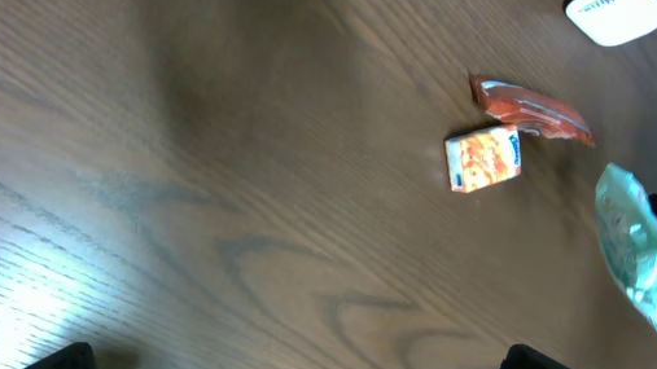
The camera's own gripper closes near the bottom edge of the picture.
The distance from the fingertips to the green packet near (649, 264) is 29.5 cm.
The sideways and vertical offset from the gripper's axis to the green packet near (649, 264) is 23.4 cm right and 7.6 cm down.
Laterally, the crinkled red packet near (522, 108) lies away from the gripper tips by 23.2 cm right.
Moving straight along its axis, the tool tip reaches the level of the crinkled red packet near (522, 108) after 36.5 cm.
